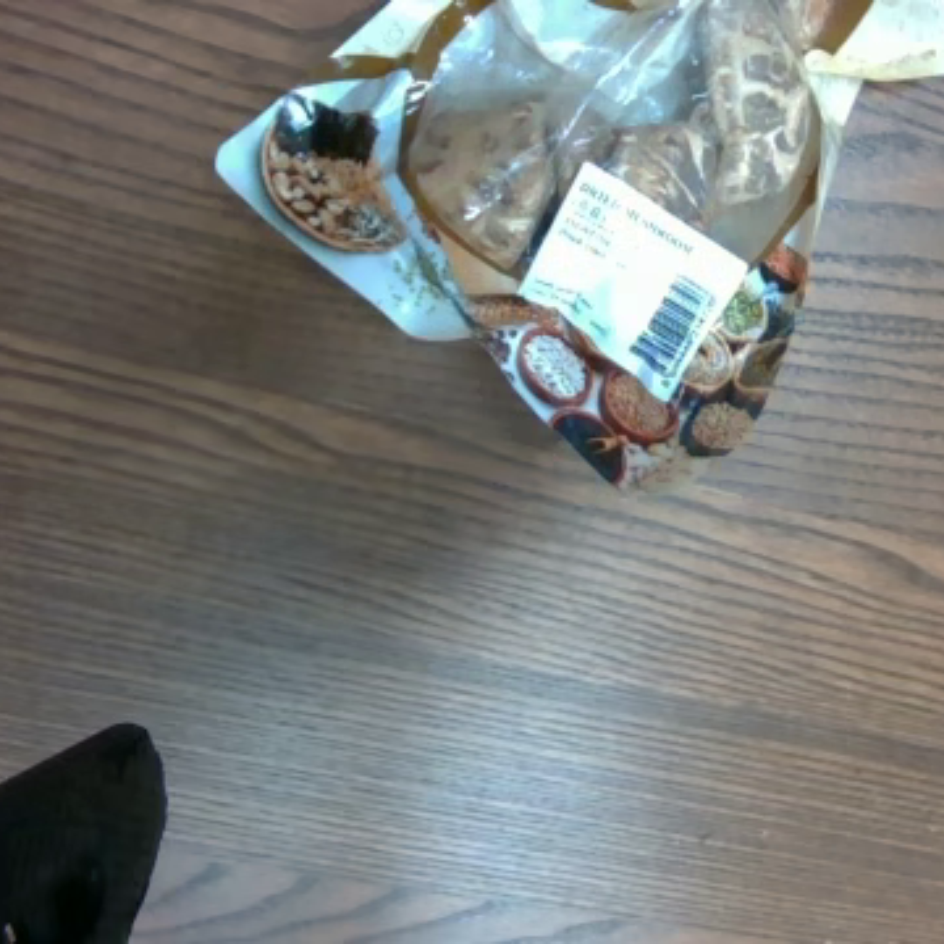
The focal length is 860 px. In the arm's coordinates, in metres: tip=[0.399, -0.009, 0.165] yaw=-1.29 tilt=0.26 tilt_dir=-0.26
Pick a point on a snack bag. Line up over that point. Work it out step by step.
Snack bag: at (546, 166)
Where the gripper would land: (521, 451)
Error right in the picture ~ 0.005 m
Error up in the picture ~ 0.078 m
Picture right, in the arm's axes = (cos(yaw), sin(yaw)) = (cos(-1.29), sin(-1.29)) = (0.277, -0.961)
Picture up, in the arm's axes = (-sin(yaw), cos(yaw)) = (0.961, 0.277)
Move = error right * picture right + error up * picture up = 0.005 * (0.277, -0.961) + 0.078 * (0.961, 0.277) = (0.076, 0.017) m
Target = tip + move = (0.399, -0.009) + (0.076, 0.017) = (0.475, 0.008) m
Distance to move = sqrt(0.076**2 + 0.017**2) = 0.078 m
Lined up already (within 0.02 m)? 0.078 >= 0.02, so no
